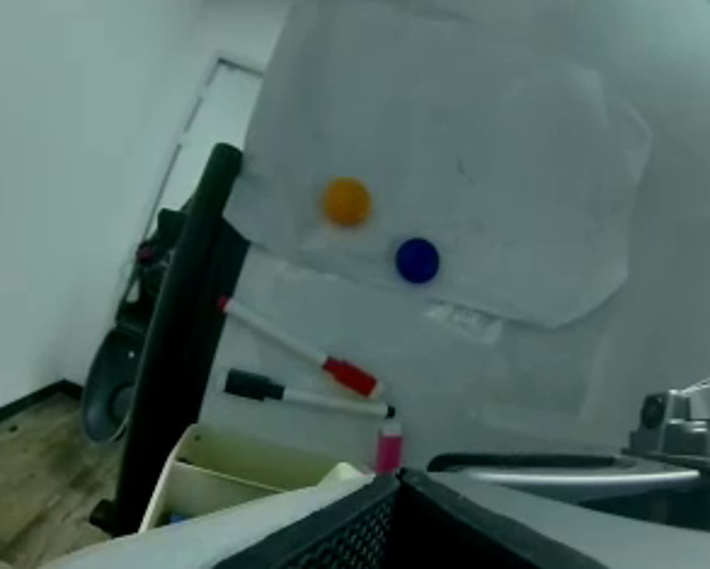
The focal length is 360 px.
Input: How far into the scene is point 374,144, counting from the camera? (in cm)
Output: 22.8 cm.
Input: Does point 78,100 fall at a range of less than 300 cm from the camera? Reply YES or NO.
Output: YES.
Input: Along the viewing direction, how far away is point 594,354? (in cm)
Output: 26.0 cm.
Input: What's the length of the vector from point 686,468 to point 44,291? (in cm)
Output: 212.4 cm.
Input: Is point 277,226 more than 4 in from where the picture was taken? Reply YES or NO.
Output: YES.
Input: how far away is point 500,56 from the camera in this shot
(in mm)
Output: 232 mm.
